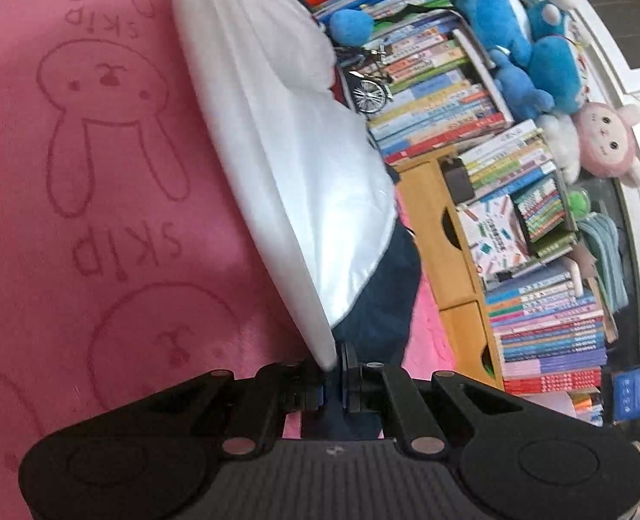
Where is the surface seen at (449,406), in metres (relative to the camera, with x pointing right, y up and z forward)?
(0.032, -0.036, 0.070)

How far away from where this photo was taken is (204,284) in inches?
5.44

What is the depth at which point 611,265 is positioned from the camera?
0.430m

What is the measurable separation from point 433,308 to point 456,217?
14.9cm

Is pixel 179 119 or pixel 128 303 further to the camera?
pixel 179 119

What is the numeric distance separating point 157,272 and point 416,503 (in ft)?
0.392

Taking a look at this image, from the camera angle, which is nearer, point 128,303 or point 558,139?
point 128,303

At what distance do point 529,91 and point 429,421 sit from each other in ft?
1.904

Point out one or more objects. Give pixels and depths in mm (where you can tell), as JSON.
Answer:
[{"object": "small model bicycle", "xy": [369, 91], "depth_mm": 494}, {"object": "pink plush doll", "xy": [607, 139]}]

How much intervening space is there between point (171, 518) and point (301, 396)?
0.064m

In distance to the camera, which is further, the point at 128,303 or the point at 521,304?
the point at 521,304

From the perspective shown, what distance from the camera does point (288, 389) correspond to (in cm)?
9.1

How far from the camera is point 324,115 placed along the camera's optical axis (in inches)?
8.26

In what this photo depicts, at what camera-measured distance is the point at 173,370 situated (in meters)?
0.110

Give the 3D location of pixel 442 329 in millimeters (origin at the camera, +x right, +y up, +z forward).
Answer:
(199, -113, 491)

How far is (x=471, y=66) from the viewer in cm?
44.3

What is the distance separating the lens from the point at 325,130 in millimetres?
202

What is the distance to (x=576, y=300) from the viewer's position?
16.60 inches
